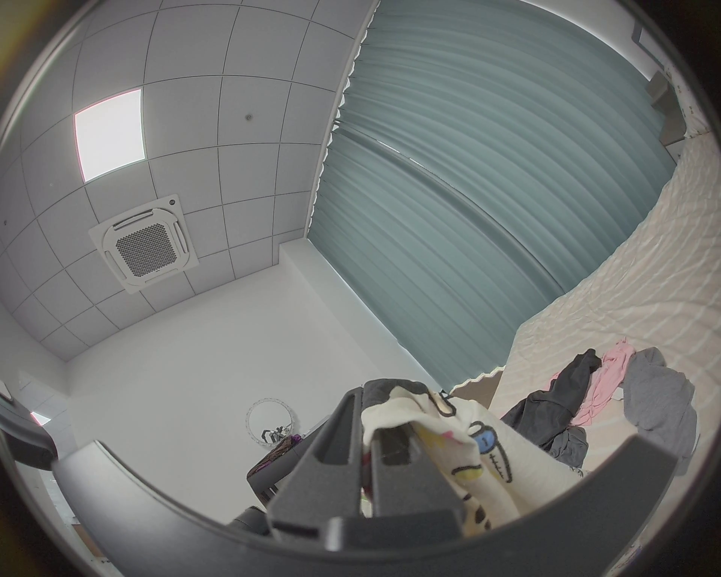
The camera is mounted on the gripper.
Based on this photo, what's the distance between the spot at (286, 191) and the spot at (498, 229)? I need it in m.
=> roughly 2.18 metres
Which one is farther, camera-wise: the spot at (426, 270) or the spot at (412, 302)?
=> The spot at (412, 302), I'd say.
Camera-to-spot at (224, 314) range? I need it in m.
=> It's roughly 2.13 metres from the lens.
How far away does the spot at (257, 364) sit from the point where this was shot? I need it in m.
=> Around 1.94 metres.
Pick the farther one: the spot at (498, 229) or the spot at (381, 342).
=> The spot at (381, 342) is further away.
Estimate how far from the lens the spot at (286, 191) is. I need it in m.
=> It's roughly 2.07 metres from the lens.
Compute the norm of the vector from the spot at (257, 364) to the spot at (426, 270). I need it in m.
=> Best guess: 2.05 metres.
